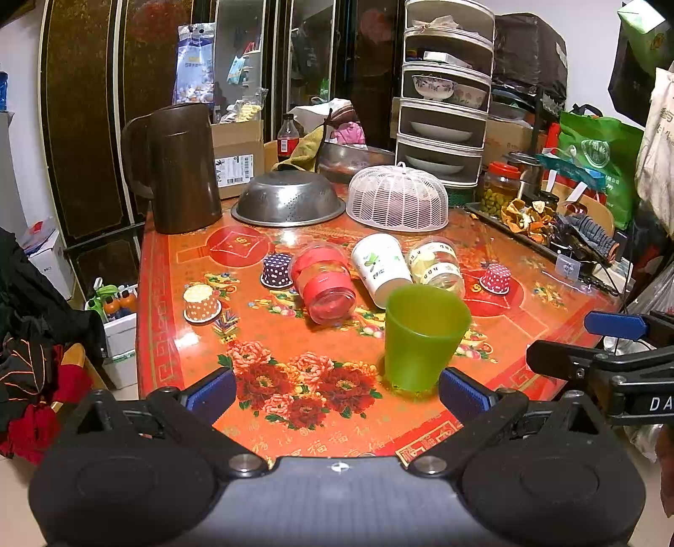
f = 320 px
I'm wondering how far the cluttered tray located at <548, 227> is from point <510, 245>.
About 11.5 cm apart.
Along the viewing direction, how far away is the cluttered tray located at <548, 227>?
About 57.4 cm.
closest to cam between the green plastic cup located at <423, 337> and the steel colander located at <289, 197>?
The green plastic cup, it seems.
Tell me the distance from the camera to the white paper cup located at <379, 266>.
Approximately 36.7 cm.
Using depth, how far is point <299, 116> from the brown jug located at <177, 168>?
They're about 44.4 cm apart.
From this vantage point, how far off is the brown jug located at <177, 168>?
50.7 cm.
